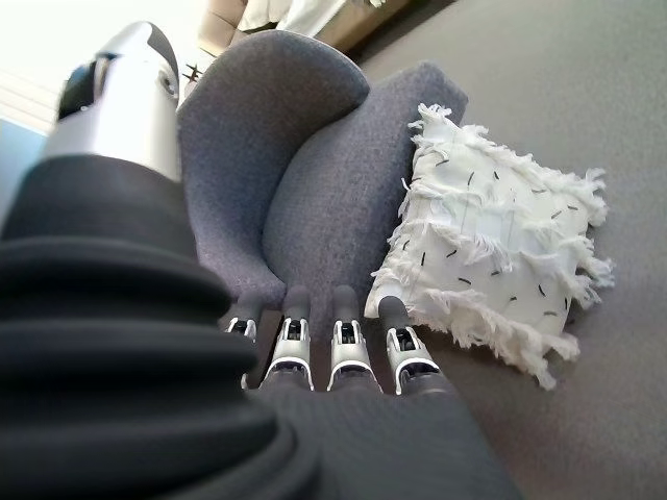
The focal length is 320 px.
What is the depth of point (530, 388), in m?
0.643
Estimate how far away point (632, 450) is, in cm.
50.5
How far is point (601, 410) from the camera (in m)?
0.551
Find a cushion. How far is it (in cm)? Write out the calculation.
Location: (490, 260)
Opposite edges: (458, 342), (530, 156)
Size in pixels = sqrt((530 - 458)**2 + (342 - 156)**2) = 199 px
Actual size ~ 36.3 cm
Depth = focal length * actual size / size in pixels = 320 * 36.3 / 199 = 58.4 cm
